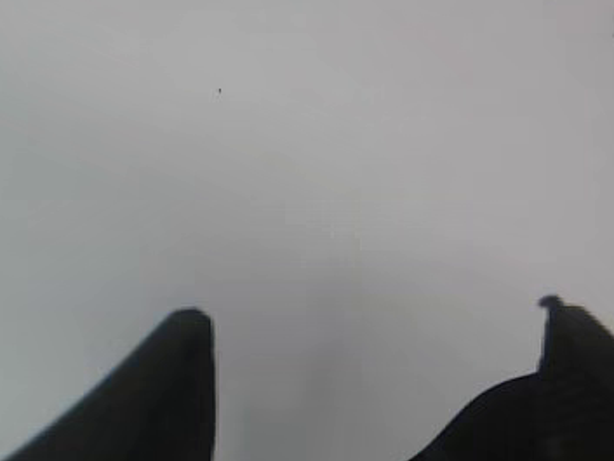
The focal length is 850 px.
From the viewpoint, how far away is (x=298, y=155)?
13.79 inches

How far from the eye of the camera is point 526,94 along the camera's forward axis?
35.8 cm

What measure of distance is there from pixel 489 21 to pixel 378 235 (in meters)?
0.10

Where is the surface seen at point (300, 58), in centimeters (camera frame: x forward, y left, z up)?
(34.5, 0.3, 7.0)

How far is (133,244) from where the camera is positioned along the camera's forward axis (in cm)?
34.7

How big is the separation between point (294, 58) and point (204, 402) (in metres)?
0.25

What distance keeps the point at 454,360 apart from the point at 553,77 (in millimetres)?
129

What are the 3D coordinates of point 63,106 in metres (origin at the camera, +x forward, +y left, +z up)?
(0.336, 0.094, 0.048)

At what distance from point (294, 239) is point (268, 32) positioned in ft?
0.28

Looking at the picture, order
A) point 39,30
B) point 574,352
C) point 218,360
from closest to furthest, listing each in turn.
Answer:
point 574,352 < point 39,30 < point 218,360

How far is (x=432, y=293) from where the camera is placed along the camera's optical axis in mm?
366

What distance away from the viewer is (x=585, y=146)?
0.36 meters

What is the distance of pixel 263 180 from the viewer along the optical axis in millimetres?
350

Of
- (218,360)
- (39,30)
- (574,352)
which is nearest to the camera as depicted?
(574,352)

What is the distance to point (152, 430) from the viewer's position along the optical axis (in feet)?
0.31

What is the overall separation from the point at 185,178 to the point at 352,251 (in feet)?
0.25

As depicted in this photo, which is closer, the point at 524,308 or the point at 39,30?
the point at 39,30

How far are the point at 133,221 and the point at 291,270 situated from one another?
66 mm

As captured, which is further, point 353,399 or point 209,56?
point 353,399

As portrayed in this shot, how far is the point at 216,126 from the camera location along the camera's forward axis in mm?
344

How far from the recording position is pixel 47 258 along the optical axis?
1.129 feet

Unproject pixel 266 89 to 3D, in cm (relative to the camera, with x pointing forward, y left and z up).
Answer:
(34.5, 1.6, 5.7)
